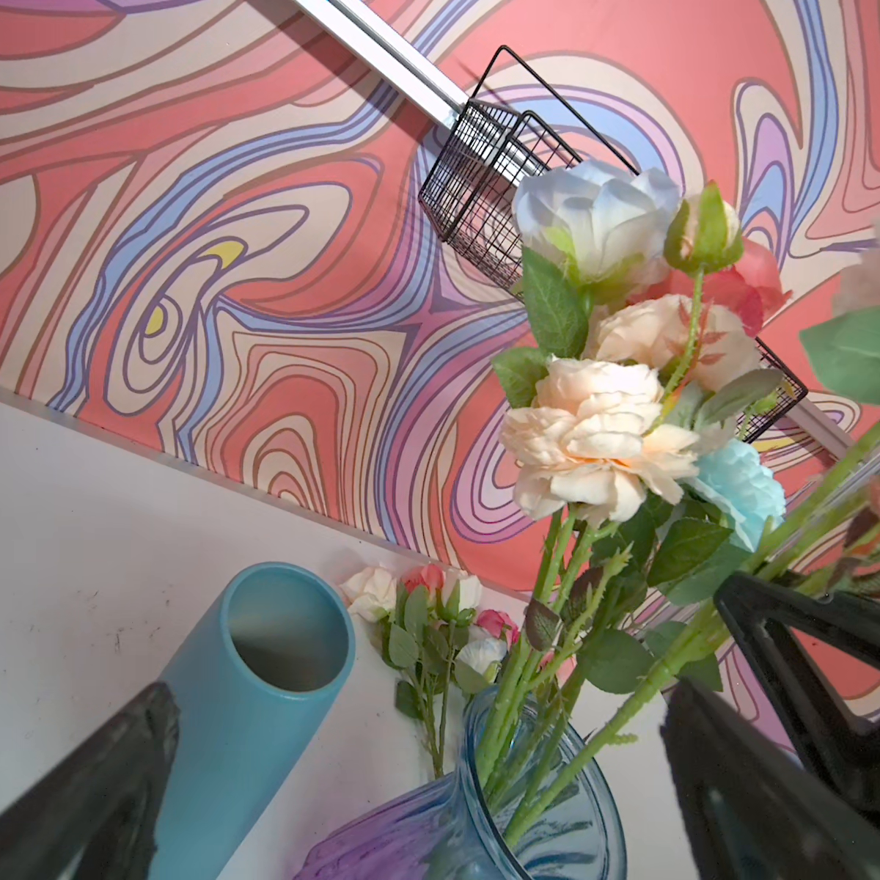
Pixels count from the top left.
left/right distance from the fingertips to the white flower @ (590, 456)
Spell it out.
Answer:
right by seven centimetres
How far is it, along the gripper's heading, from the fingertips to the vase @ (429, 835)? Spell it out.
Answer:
eight centimetres
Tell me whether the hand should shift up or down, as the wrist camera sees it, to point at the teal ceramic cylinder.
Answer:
down
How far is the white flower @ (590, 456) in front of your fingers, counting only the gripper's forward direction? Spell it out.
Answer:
ten centimetres
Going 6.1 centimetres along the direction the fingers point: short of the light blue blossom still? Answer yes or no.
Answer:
yes
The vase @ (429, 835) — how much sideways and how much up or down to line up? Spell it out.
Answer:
right by one centimetre, down by twenty-one centimetres
